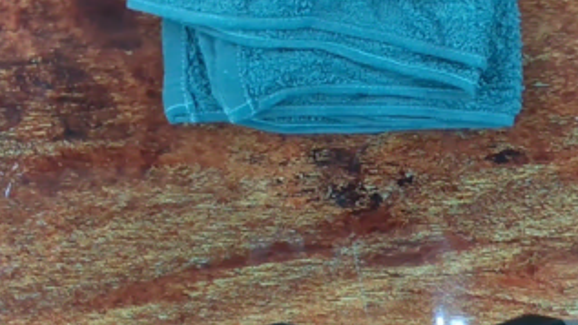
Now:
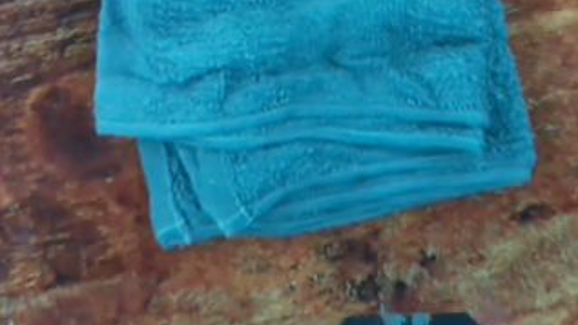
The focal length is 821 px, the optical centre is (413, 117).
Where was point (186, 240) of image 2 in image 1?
[192, 119]
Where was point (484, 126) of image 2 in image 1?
[481, 70]
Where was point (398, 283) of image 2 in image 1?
[374, 196]
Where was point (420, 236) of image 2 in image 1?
[402, 158]
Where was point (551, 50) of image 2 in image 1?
[555, 14]
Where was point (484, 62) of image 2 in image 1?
[492, 13]
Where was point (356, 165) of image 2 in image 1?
[358, 82]
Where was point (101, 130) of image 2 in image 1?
[130, 5]
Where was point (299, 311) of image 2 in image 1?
[282, 203]
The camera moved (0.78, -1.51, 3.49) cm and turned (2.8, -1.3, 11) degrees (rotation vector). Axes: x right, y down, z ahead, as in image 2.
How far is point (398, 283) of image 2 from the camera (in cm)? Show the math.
Match in image 1: (374, 196)
Lens distortion: small
With the camera's turn undone = (374, 196) rotated by (-2.8, 1.3, -11) degrees = (412, 241)
Disparity in y = 241 - 283 = -42 px
Pixels from centre = 241 - 117 = 124 px
Depth = (focal length * move down - pixels from centre * move ahead) / disparity = (821 * (-1.51) - 124 * 3.49) / (-42) = (-1239.71 - 432.76) / (-42) = -1672.47 / (-42) = 39.8 cm
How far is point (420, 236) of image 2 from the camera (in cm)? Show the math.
Match in image 1: (402, 158)
Lens distortion: small
With the camera's turn undone = (402, 158) rotated by (-2.8, 1.3, -11) degrees = (432, 198)
Disparity in y = 198 - 236 = -38 px
Pixels from centre = 198 - 117 = 81 px
Depth = (focal length * move down - pixels from centre * move ahead) / disparity = (821 * (-1.51) - 81 * 3.49) / (-38) = (-1239.71 - 282.69) / (-38) = -1522.4 / (-38) = 40.1 cm
